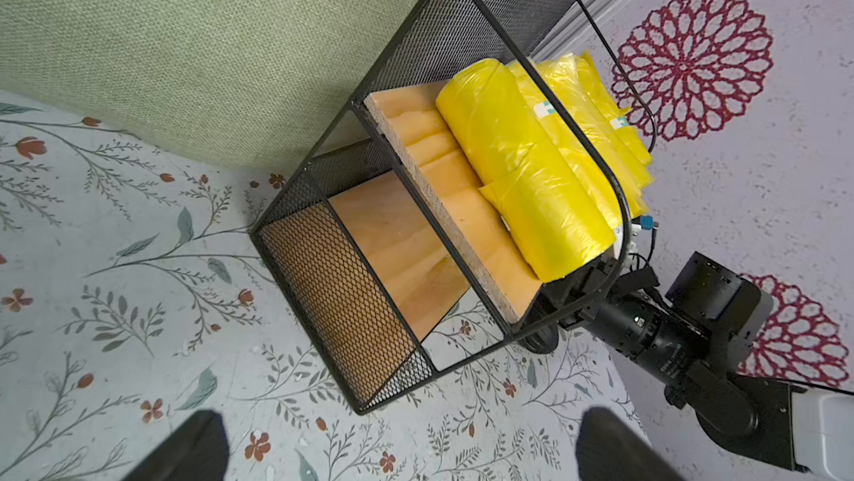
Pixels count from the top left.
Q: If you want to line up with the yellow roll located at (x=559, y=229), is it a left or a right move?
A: Right.
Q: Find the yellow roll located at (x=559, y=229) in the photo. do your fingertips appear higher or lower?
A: Lower.
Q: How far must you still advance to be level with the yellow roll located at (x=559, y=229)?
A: 0.149 meters.
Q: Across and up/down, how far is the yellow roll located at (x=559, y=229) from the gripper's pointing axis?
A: Right 0.085 meters; down 0.043 meters.
